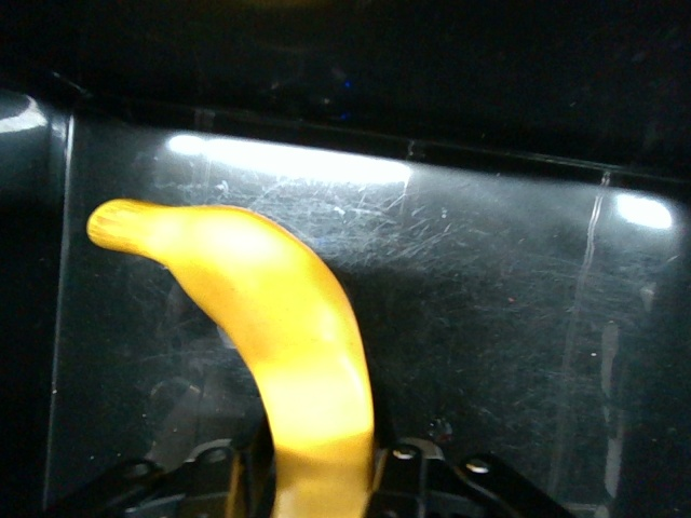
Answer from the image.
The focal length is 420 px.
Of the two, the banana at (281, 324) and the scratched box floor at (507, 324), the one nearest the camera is the banana.
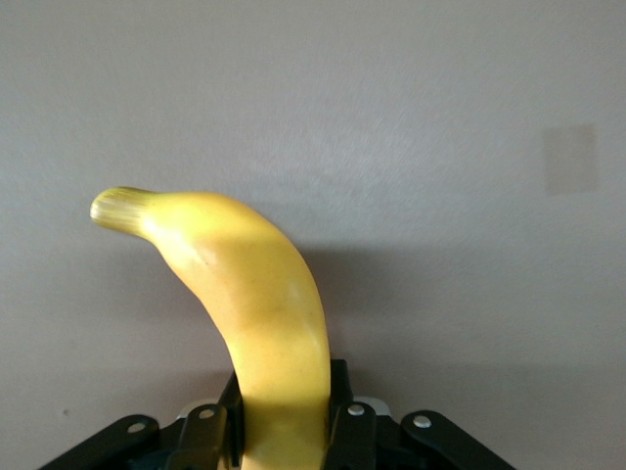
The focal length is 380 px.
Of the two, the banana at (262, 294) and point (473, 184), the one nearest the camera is the banana at (262, 294).
